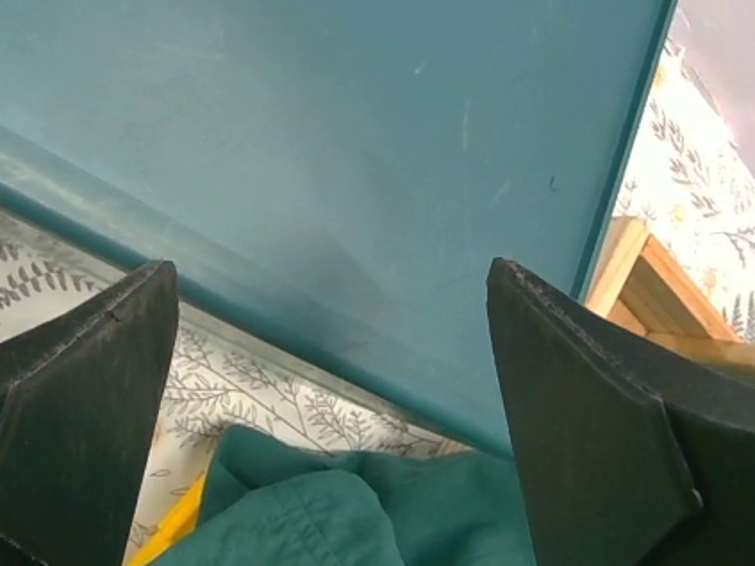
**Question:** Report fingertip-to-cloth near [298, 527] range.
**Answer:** About 157 millimeters from the cloth.

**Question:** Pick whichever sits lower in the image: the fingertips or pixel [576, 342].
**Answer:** In the image, pixel [576, 342] appears lower than the fingertips.

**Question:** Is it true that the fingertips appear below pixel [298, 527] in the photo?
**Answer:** No.

